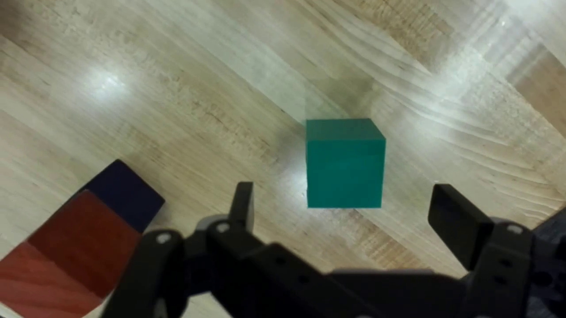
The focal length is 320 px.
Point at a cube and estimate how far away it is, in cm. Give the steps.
Location: (344, 172)
Edges: (306, 163), (384, 163)
Span in pixels = 384 − 306 = 78 px
Physical span ≈ 4.4 cm
Depth = focal length × physical span ÷ span in pixels = 320 × 4.4 ÷ 78 = 18.1 cm
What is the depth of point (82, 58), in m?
0.218
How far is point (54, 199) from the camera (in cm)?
26.8
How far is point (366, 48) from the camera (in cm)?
20.1
